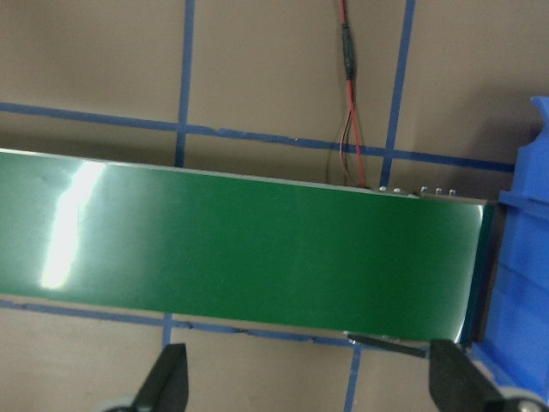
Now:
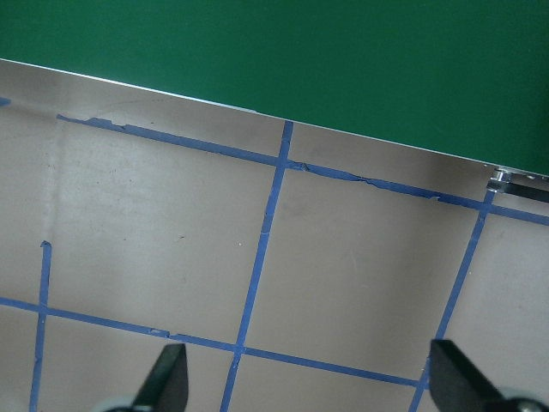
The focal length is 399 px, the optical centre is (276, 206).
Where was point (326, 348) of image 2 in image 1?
out of view
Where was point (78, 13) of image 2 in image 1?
out of view
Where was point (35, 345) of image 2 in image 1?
out of view
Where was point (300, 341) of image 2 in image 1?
out of view
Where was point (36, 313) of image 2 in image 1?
out of view
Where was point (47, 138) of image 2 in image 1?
out of view
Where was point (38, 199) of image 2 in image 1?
out of view
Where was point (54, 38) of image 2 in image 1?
out of view
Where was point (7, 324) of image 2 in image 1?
out of view
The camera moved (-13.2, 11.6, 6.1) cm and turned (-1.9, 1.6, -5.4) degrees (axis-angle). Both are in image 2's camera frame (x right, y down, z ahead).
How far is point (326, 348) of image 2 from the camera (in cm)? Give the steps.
Same point in image 1: out of view, so can't triangulate
Depth by eye ~ 49.8 cm
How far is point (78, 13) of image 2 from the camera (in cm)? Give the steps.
Same point in image 1: out of view, so can't triangulate
Depth by eye ~ 34.4 cm
